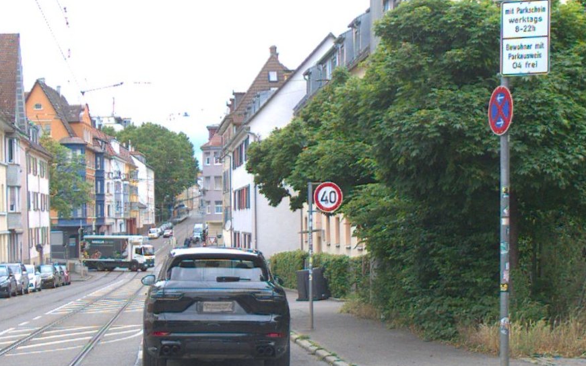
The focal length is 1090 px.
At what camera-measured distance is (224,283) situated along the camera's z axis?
1354cm

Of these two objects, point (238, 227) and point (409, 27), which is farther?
point (238, 227)

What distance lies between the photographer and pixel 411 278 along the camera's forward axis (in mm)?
20157

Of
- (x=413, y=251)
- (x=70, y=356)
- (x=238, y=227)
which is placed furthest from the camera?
(x=238, y=227)

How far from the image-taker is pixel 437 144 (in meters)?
16.3

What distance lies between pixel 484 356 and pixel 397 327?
21.5ft

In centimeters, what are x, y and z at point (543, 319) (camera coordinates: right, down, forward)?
(359, 188, 1572)

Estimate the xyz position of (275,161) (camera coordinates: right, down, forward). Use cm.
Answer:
(-40, -46, 2519)

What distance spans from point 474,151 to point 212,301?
4.35 m

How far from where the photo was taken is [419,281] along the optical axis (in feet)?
65.9

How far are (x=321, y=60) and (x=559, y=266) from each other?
42014 millimetres

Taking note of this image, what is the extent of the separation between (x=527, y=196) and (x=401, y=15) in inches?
130

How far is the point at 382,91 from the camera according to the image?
57.2 ft

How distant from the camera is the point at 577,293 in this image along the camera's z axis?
17.0 m

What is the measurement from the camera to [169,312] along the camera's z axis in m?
13.6

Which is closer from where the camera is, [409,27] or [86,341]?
[409,27]

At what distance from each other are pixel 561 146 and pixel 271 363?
5.04 metres

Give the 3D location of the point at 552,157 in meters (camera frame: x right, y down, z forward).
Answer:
(3.57, -0.32, 15.25)

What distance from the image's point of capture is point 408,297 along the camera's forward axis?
2171 centimetres

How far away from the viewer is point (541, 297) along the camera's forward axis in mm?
17048

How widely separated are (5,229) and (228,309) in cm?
6304

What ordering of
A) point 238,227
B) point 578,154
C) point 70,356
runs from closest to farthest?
point 578,154 → point 70,356 → point 238,227

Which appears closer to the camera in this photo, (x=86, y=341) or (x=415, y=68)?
(x=415, y=68)
